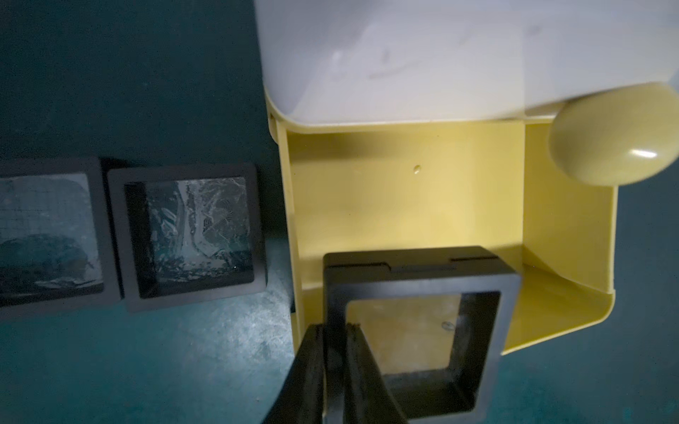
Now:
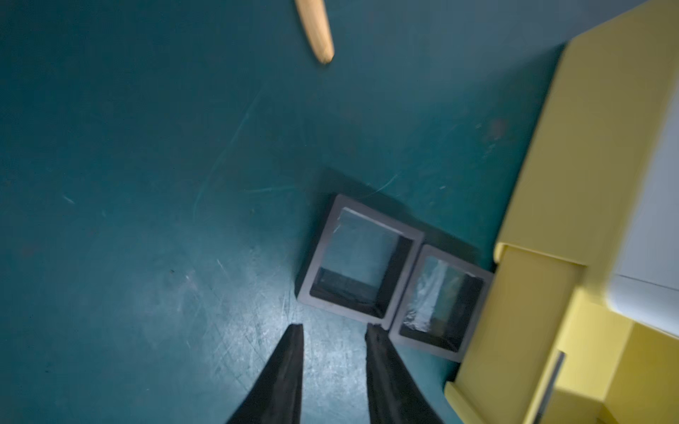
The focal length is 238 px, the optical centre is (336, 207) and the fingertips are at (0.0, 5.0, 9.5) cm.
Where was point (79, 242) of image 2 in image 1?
out of view
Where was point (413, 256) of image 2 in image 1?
[100, 193]
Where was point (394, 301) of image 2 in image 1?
[111, 264]
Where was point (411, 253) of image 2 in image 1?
[95, 189]
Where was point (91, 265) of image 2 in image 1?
out of view
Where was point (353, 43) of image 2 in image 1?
out of view
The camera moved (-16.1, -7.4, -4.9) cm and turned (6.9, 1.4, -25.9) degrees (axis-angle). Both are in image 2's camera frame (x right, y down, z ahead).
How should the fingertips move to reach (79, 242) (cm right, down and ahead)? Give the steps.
In image 1: out of view, so can't triangulate
Estimated depth ≈ 13.3 cm
Right of the camera = (x − centre x) × depth / focal length = (79 − 336) × 13.3 / 238 = -14.4 cm
Down from the camera = (y − centre y) × depth / focal length = (242 − 207) × 13.3 / 238 = 2.0 cm
Offset = (right, down, depth) − fingertips = (-14.4, 2.0, 13.3) − (0.0, 5.0, 9.5) = (-14.4, -3.0, 3.8) cm
Is that point where the fingertips would close? no
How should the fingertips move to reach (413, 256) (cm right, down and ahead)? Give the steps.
In image 1: (100, 193)
Lens distortion: small
With the camera's turn undone = (100, 193) rotated by (-6.9, -1.4, 25.9) degrees = (118, 118)
Disparity in x = 118 − 413 = -295 px
Pixels from centre = 118 − 336 = -218 px
Depth = (focal length × move right − pixels from centre × move ahead) / disparity = (238 × (-16.1) − (-218) × (-4.9)) / (-295) = (-3831.8 − 1068.2) / (-295) = -4900 / (-295) = 16.6 cm
Right of the camera ≈ 5.3 cm
Down from the camera ≈ 3.2 cm
Offset = (right, down, depth) − fingertips = (5.3, 3.2, 16.6) − (0.0, 5.0, 9.5) = (5.3, -1.8, 7.1) cm
Is that point where the fingertips would close? no
